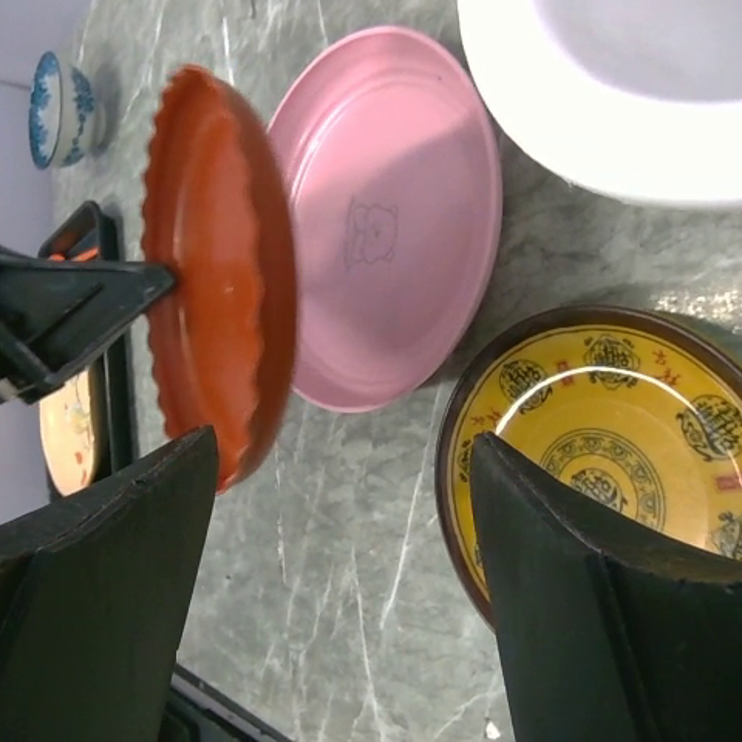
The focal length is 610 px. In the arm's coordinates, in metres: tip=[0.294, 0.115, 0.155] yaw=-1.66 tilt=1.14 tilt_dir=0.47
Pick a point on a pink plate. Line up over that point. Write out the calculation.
Pink plate: pixel (382, 135)
Spot straight below the gripper: (609, 416)
Error right in the picture ≈ -0.130 m
Error up in the picture ≈ 0.146 m
Picture right, in the arm's axes = (cos(yaw), sin(yaw)) = (cos(-1.66), sin(-1.66)) = (-0.089, -0.996)
Picture up, in the arm's axes = (-sin(yaw), cos(yaw)) = (0.996, -0.089)
Move = error right × picture right + error up × picture up = -0.130 × (-0.089, -0.996) + 0.146 × (0.996, -0.089) = (0.157, 0.116) m
New position = tip + move = (0.294, 0.115) + (0.157, 0.116) = (0.451, 0.231) m
Distance to move = √(0.157² + 0.116²) = 0.195 m
Already lined up (within 0.02 m)? 0.195 ≥ 0.02, so no
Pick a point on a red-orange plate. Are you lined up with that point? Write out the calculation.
Red-orange plate: pixel (217, 217)
Spot straight below the gripper: (609, 416)
Error right in the picture ≈ -0.132 m
Error up in the picture ≈ 0.087 m
Picture right, in the arm's axes = (cos(yaw), sin(yaw)) = (cos(-1.66), sin(-1.66)) = (-0.089, -0.996)
Picture up, in the arm's axes = (-sin(yaw), cos(yaw)) = (0.996, -0.089)
Move = error right × picture right + error up × picture up = -0.132 × (-0.089, -0.996) + 0.087 × (0.996, -0.089) = (0.098, 0.124) m
New position = tip + move = (0.294, 0.115) + (0.098, 0.124) = (0.392, 0.239) m
Distance to move = √(0.098² + 0.124²) = 0.158 m
Lined up (within 0.02 m)? 0.158 ≥ 0.02, so no
